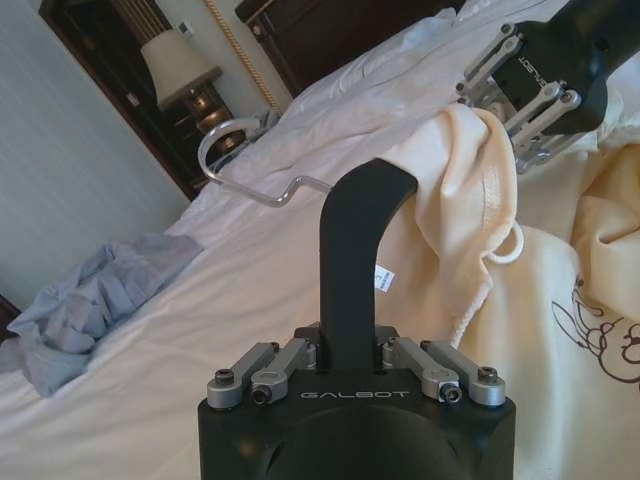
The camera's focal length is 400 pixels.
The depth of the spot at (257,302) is 48.9cm.
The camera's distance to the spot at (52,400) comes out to 61.0cm.
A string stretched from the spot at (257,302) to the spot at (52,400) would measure 40.1cm.
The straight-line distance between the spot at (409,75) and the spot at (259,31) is 146.3cm.
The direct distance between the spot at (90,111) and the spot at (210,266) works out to 308.9cm.
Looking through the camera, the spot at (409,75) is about 85.0cm away.
